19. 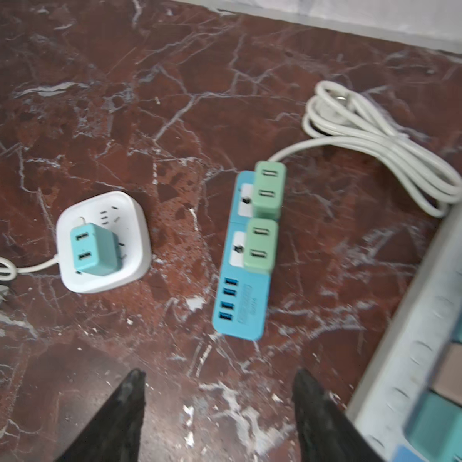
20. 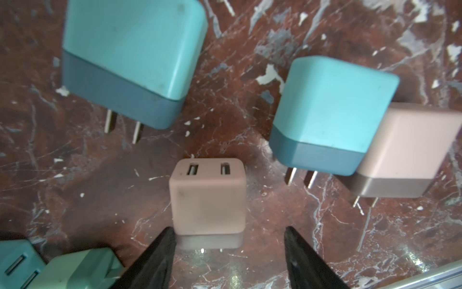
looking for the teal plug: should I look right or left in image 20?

right

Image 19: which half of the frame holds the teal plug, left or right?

left

